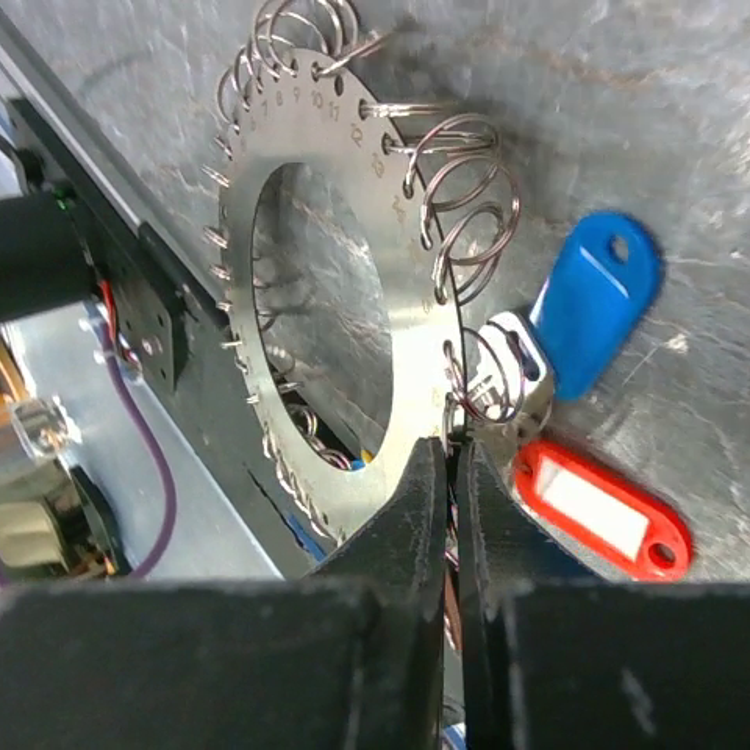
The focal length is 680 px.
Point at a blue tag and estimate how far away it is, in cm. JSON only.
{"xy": [600, 288], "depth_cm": 13.7}
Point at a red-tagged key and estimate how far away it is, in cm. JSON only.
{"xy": [583, 499], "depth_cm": 16.7}
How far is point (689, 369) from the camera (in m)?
0.135
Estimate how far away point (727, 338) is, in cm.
12.6
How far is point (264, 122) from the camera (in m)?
0.188
